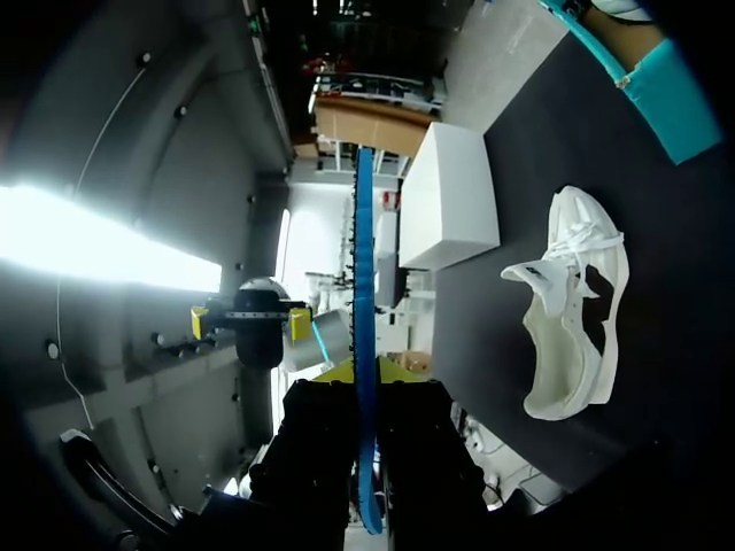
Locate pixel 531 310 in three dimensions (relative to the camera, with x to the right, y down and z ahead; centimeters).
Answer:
(18.2, 4.5, 22.7)

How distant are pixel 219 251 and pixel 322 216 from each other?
219.6 cm

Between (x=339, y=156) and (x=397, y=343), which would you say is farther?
(x=339, y=156)

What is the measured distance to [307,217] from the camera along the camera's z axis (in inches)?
190.85

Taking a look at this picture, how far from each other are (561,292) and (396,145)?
3.723 metres

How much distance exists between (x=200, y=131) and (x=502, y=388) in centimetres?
365.0

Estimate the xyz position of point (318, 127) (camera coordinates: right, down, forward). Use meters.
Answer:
(-0.764, -2.159, 3.167)

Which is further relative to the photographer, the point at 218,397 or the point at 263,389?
the point at 263,389

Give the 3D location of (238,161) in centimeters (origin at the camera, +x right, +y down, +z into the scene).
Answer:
(-228.2, -191.1, 348.8)

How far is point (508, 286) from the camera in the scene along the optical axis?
42.9 centimetres

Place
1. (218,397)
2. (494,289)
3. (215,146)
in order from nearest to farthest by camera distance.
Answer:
(494,289)
(215,146)
(218,397)

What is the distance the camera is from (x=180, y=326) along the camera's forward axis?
7.848ft

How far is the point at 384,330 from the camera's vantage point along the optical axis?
150.25 inches

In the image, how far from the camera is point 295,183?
489.5 cm

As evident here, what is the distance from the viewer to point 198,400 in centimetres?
259.7

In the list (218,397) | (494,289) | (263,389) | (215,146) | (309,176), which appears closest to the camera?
(494,289)

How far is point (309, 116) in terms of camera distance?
416.7 centimetres

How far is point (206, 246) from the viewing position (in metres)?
3.015

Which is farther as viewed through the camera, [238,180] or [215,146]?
[238,180]

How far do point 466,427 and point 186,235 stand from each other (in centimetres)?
373.2

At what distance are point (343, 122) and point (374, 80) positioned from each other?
763 mm

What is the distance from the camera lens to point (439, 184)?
1.526 feet

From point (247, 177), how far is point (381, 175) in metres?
2.713
